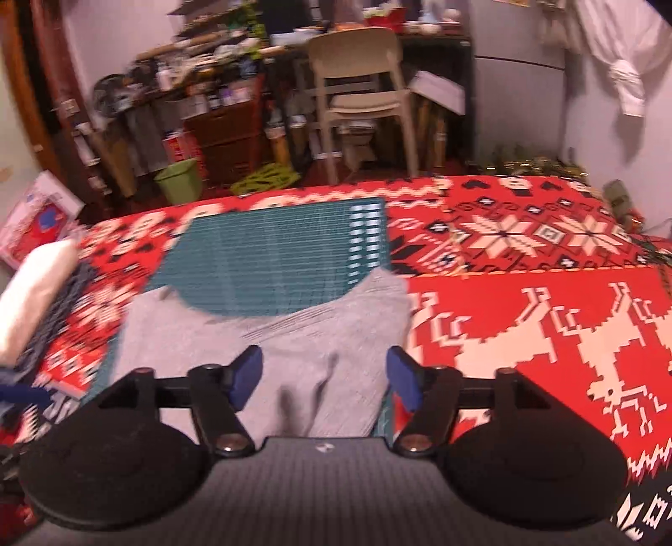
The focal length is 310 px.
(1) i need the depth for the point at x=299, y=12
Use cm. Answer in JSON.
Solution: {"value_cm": 110.7}
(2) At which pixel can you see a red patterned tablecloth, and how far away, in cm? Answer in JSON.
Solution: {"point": [524, 302], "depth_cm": 23.4}
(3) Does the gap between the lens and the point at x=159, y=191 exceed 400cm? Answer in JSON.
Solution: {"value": false}
